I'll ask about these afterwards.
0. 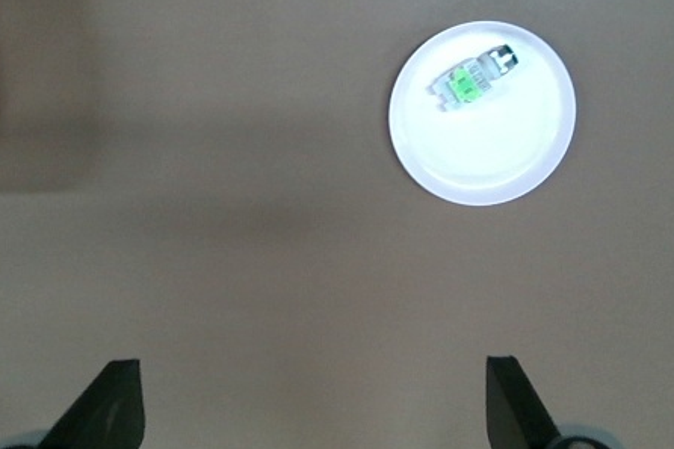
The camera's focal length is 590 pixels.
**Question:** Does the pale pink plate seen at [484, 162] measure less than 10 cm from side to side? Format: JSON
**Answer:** {"value": false}

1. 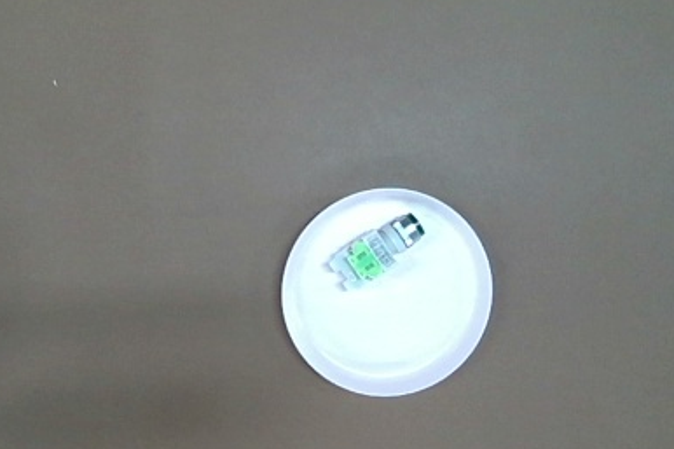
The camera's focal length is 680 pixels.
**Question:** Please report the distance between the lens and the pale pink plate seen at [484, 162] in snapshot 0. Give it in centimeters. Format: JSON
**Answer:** {"value_cm": 60.2}

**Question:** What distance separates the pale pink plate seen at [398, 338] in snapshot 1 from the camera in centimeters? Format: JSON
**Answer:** {"value_cm": 61.1}

